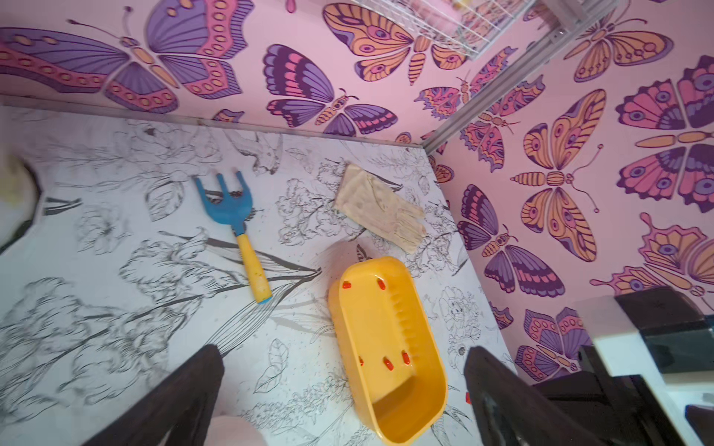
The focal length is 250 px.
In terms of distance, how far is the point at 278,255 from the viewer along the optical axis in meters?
0.423

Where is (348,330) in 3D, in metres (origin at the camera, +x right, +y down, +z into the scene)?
(0.005, 0.153, 0.366)

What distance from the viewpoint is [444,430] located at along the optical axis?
459 mm

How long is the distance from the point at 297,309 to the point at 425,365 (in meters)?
0.252

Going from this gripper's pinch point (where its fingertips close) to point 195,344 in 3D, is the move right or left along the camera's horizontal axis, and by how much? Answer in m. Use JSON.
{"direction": "left", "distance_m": 0.193}

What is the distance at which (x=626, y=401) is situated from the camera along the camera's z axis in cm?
16.7

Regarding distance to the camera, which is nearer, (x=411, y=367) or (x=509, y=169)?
(x=411, y=367)

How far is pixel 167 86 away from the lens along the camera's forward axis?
39.5 cm

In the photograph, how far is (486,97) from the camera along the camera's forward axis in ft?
2.176

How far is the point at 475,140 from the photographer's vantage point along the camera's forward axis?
0.722 meters

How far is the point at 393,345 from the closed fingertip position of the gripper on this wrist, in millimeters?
419

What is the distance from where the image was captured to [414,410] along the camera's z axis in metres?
0.412

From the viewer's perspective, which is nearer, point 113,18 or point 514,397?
point 514,397

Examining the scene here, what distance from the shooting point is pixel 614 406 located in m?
0.168

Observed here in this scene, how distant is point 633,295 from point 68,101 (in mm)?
652

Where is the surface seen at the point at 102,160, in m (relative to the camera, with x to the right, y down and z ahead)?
(-0.336, -0.076, 0.347)

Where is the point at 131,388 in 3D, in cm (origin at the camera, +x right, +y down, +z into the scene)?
(-23.8, 17.8, 27.9)

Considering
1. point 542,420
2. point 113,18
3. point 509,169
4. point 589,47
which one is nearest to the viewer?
point 542,420

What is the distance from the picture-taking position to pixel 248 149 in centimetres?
47.1

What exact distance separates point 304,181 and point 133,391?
37.5 centimetres

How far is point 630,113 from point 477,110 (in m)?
0.294

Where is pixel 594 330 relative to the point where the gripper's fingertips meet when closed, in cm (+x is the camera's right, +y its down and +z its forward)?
(14.6, 1.1, 5.1)

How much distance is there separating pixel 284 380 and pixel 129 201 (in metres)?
0.319

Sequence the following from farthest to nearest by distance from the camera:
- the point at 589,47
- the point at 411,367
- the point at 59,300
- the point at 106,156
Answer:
the point at 589,47 > the point at 411,367 > the point at 106,156 > the point at 59,300

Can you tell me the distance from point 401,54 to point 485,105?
33.5 centimetres

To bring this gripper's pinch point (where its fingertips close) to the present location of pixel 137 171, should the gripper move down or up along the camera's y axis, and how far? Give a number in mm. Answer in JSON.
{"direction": "up", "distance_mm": 115}

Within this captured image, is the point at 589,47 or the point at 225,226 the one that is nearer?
the point at 225,226
